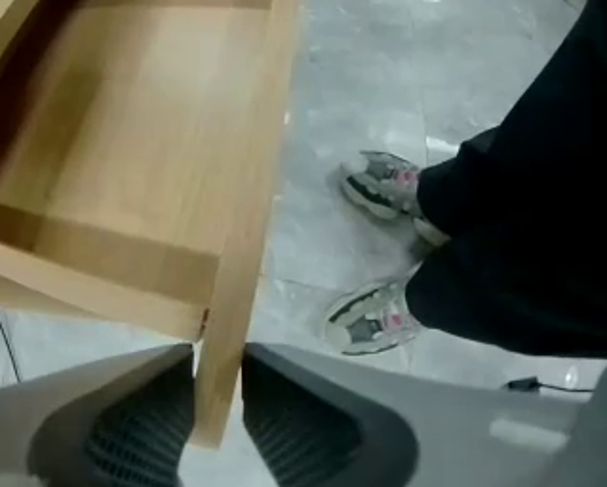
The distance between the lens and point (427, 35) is 673 millimeters.
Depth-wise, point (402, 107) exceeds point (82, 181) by 467 millimeters.
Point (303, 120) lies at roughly 587 millimeters from the camera.
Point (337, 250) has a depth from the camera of 550 millimeters.
